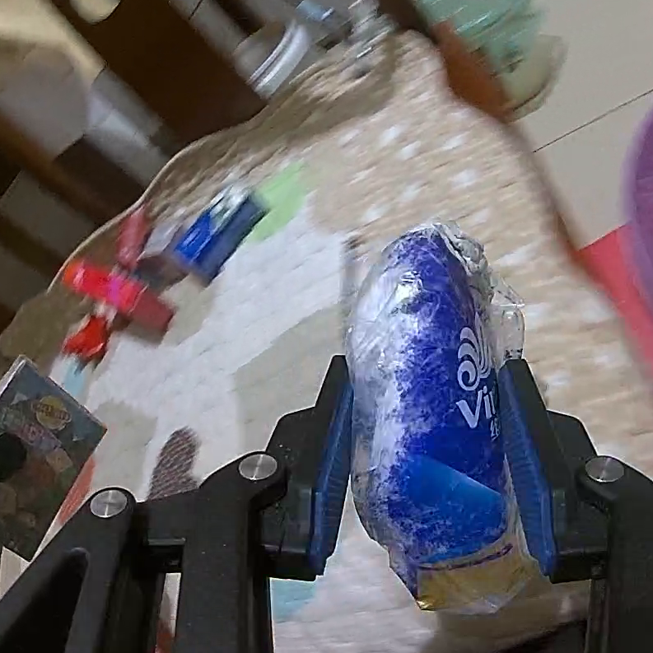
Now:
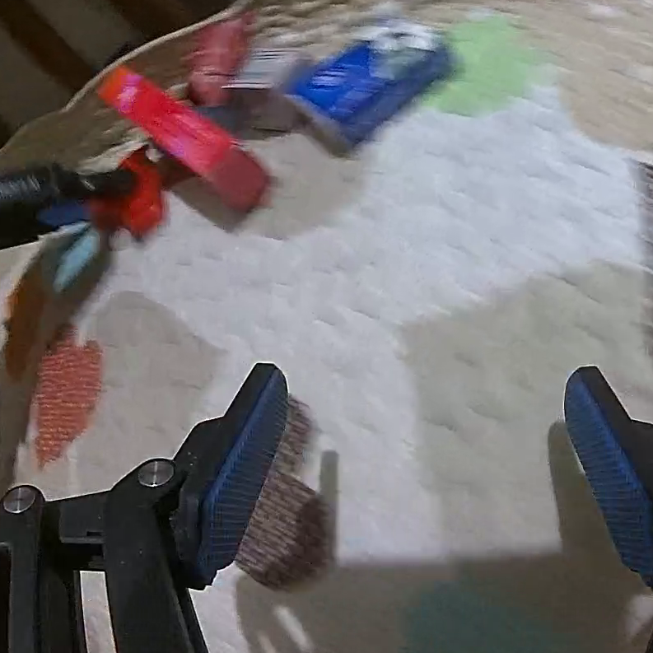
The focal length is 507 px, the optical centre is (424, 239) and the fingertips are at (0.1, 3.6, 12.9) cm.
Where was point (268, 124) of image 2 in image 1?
[171, 276]
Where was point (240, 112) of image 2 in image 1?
[154, 272]
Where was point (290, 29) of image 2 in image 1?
[181, 205]
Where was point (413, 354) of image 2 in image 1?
[238, 387]
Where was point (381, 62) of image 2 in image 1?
[214, 221]
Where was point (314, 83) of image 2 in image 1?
[183, 244]
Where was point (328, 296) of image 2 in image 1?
[202, 369]
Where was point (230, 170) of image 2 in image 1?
[148, 311]
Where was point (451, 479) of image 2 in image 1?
[254, 450]
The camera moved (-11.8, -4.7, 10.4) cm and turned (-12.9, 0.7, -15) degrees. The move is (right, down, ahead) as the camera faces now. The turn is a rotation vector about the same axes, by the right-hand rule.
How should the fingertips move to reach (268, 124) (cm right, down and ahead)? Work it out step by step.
Match in image 1: (171, 276)
Lens distortion: too large to triangulate
Estimated depth ≈ 27.2 cm
Right of the camera ≈ -8.8 cm
Down from the camera ≈ -6.5 cm
From the fingertips = (right, down, depth) - fingertips = (-8.8, -6.5, 27.2) - (0.1, 3.6, 12.9) = (-8.9, -10.1, 14.3) cm
Between the fingers? no
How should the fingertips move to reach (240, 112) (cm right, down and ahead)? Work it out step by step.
Match in image 1: (154, 272)
Lens distortion: too large to triangulate
Estimated depth ≈ 27.1 cm
Right of the camera ≈ -10.6 cm
Down from the camera ≈ -7.3 cm
From the fingertips = (right, down, depth) - fingertips = (-10.6, -7.3, 27.1) - (0.1, 3.6, 12.9) = (-10.7, -10.9, 14.2) cm
Between the fingers? no
